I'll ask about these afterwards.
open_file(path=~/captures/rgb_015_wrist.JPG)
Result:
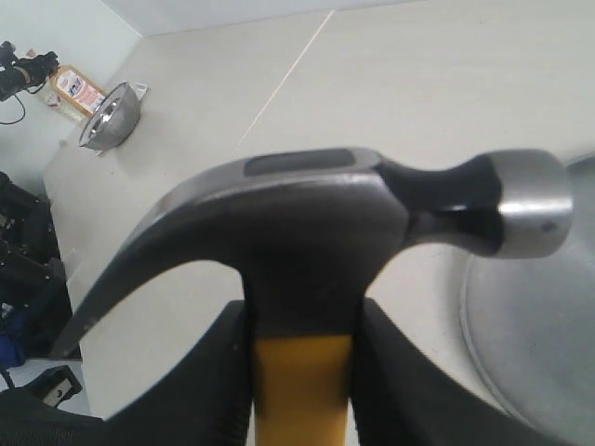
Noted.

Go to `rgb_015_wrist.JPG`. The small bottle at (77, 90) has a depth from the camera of 146.1 centimeters.
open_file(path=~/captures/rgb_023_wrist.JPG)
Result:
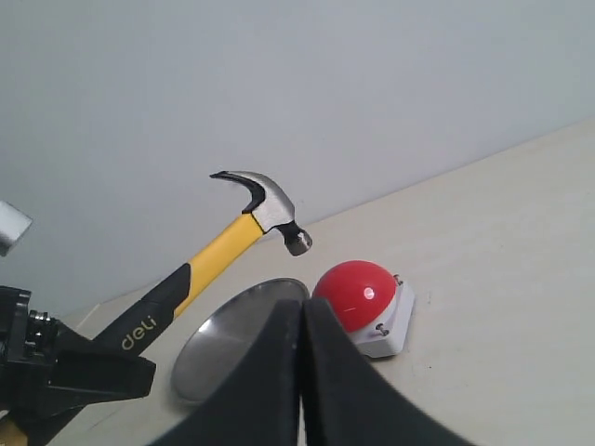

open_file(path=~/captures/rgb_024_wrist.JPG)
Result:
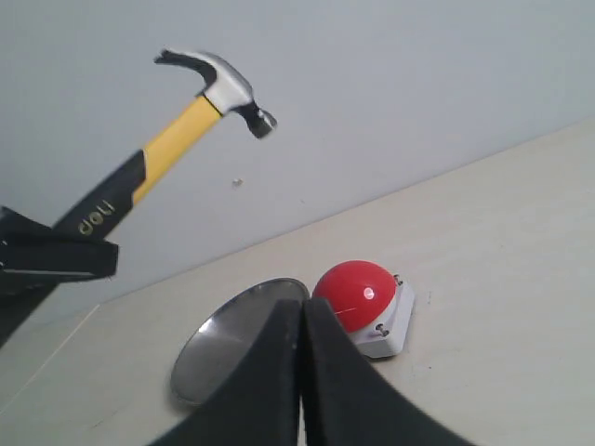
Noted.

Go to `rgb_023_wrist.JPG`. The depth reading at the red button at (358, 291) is 42.2 centimeters.
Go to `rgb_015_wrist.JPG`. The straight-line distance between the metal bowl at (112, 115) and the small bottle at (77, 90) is 30.7 centimeters.
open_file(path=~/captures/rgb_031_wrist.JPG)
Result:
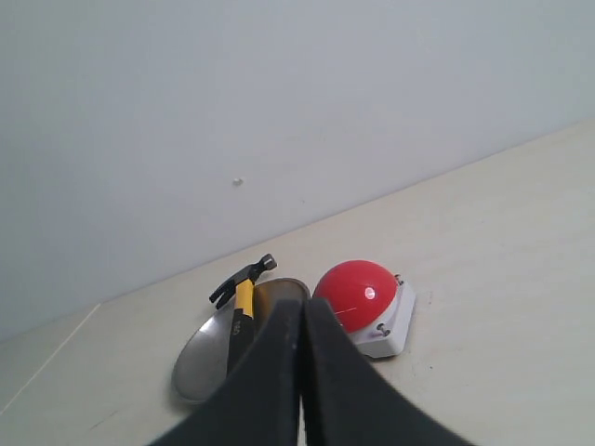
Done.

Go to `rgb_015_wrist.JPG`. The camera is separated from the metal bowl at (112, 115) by 125.4 centimeters.
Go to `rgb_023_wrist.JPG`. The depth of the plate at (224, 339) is 60.8 centimeters.
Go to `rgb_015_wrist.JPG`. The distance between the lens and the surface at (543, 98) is 40.1 centimeters.
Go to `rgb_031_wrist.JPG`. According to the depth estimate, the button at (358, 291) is 42.2 centimeters from the camera.
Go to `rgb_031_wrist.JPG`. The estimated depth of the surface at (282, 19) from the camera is 59.1 centimeters.
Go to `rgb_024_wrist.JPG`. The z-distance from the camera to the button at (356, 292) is 42.2 centimeters.
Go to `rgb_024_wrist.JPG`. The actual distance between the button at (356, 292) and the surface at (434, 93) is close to 31.9 centimeters.
